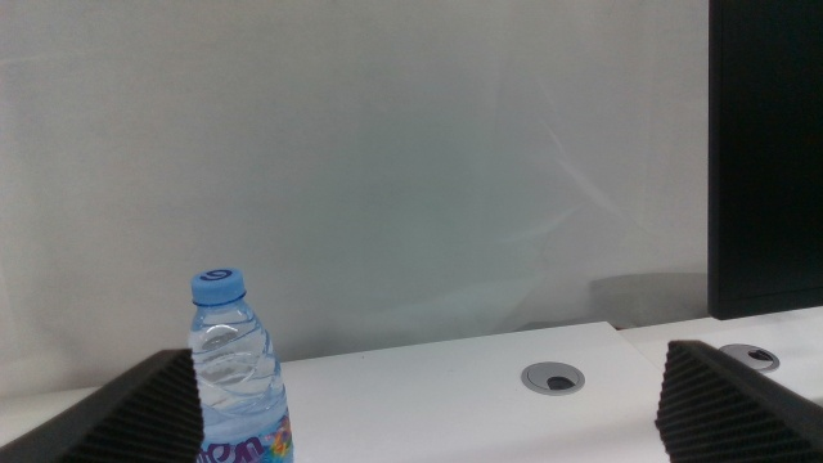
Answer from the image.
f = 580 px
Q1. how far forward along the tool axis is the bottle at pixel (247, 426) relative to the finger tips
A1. approximately 19.4 centimetres

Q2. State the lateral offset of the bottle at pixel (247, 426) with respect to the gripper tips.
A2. 10.8 centimetres left

